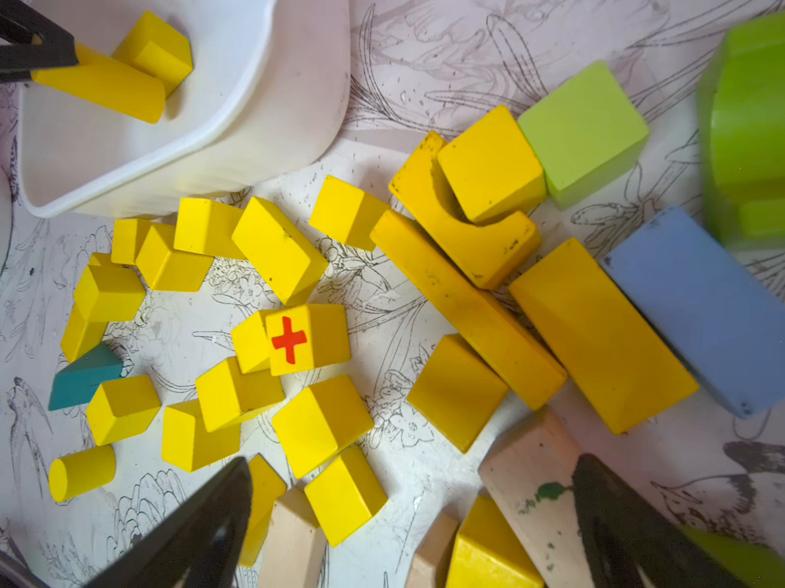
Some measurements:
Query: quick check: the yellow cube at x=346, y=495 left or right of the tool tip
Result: Left.
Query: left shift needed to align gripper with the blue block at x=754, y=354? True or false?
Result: False.
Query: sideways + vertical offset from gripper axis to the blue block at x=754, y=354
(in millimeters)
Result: 103 mm to the right; 27 mm up.
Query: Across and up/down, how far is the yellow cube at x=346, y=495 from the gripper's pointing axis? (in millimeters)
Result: 32 mm to the left; 66 mm down.
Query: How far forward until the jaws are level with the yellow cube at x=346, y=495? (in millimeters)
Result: Roughly 38 mm.
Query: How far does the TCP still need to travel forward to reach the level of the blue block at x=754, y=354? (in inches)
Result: Roughly 0.7 in.
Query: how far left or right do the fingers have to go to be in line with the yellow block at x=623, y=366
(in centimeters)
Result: 7.2 cm to the right.
